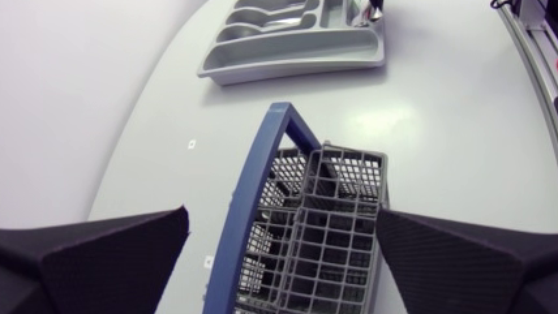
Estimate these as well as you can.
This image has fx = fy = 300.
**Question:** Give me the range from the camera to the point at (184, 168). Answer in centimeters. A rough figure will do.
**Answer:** Approximately 52 cm.

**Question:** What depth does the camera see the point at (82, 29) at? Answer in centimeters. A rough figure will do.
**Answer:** Approximately 55 cm.

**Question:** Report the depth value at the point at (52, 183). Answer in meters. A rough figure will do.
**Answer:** Approximately 0.51 m.

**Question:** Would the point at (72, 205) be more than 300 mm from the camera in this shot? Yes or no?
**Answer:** Yes.

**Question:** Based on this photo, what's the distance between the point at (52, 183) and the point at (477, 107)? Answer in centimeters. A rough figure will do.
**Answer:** Approximately 81 cm.

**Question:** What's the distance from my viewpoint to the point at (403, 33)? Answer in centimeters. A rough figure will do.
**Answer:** Approximately 49 cm.

